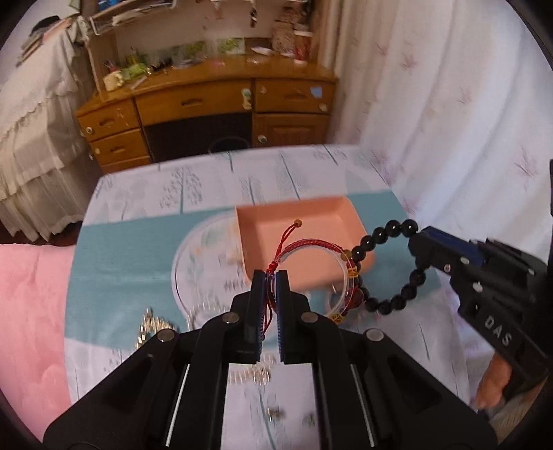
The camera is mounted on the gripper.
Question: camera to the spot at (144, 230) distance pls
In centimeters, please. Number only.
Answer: 32.9

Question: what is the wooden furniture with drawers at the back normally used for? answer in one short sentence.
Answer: it's used for storing things.

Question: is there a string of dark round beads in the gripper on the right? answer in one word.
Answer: yes

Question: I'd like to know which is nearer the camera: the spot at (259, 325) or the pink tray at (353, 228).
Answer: spot at (259, 325)

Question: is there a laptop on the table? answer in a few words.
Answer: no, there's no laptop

